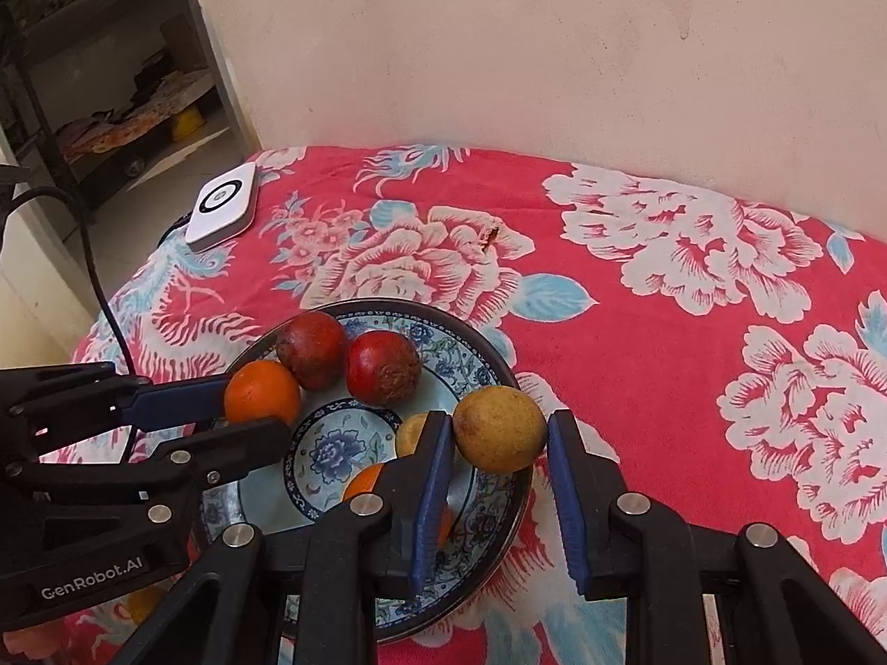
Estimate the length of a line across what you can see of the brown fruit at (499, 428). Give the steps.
Physical size ≈ 2.5 cm
Edge pixels: (499, 386), (499, 475)
Size in pixels = 475 - 386 = 89 px
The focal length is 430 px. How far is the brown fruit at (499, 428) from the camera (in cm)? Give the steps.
Depth = focal length * physical size / size in pixels = 430 * 2.5 / 89 = 12.1 cm
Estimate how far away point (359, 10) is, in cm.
23.0
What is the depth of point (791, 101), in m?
0.187
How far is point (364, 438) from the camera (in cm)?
16.0
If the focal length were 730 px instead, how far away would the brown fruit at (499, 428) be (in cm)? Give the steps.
Depth = focal length * physical size / size in pixels = 730 * 2.5 / 89 = 20.5 cm
